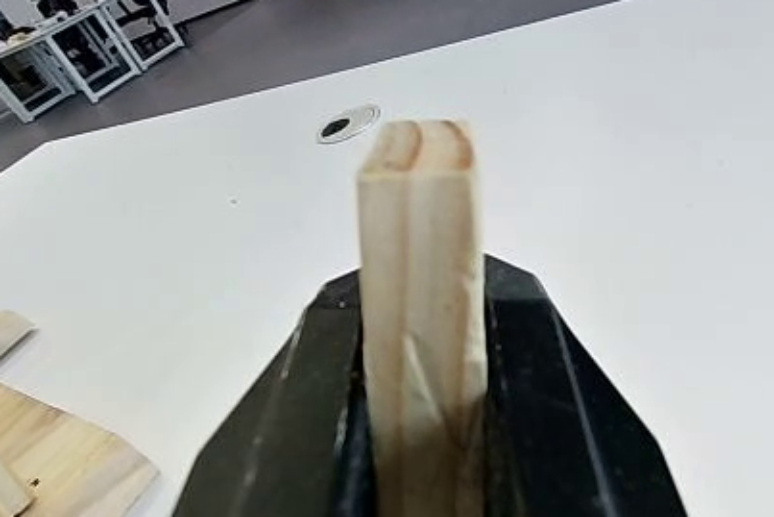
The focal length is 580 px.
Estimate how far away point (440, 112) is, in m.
0.452
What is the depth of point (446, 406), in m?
0.063
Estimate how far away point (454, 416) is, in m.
0.064
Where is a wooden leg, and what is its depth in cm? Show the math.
Position in the image: (421, 256)
Edges: (370, 402), (483, 399)
Apparent size = sqrt((483 - 370)^2 + (402 - 399)^2) = 113 px
True size ≈ 1.2 cm
Depth = focal length * true size / apparent size = 580 * 1.2 / 113 = 6.2 cm
